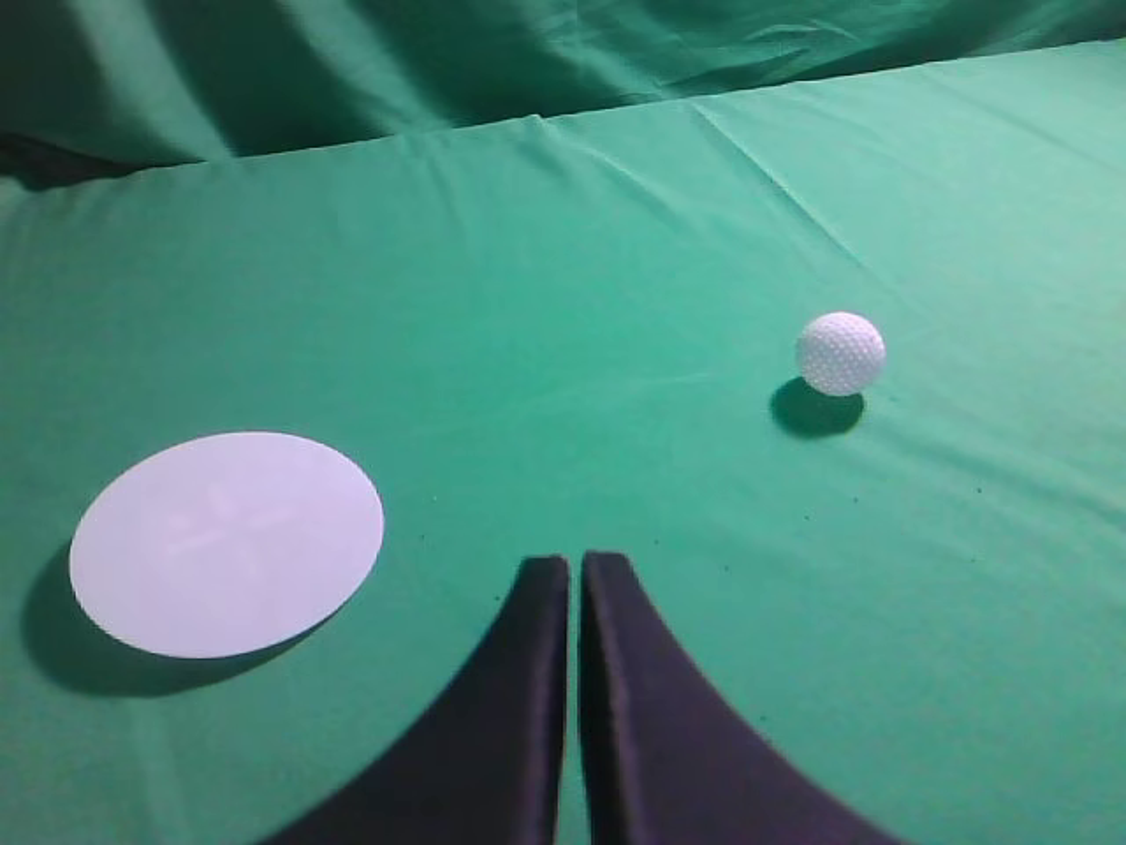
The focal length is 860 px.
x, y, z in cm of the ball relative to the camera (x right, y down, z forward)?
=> (12.7, -1.8, 39.4)
